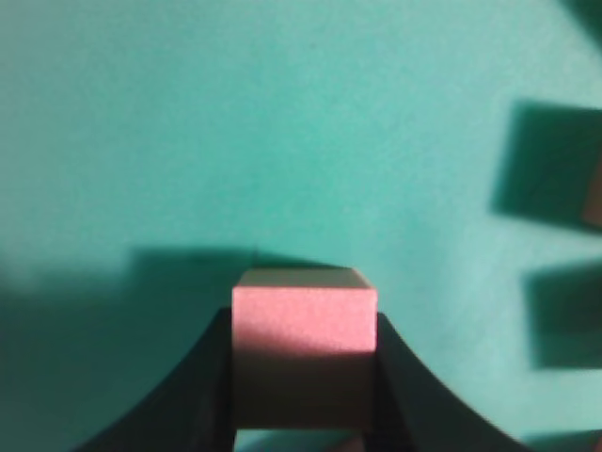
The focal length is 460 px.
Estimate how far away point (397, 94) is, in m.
0.120
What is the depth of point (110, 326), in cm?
12.8
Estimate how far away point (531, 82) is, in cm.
12.0
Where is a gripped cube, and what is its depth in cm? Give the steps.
Location: (304, 322)
Endpoints: (232, 347), (375, 349)
Size in the image = sqrt((375 - 232)^2 + (349 - 347)^2) = 143 px
True size: about 3.0 cm
Depth = focal length * true size / size in the image = 460 * 3.0 / 143 = 9.7 cm
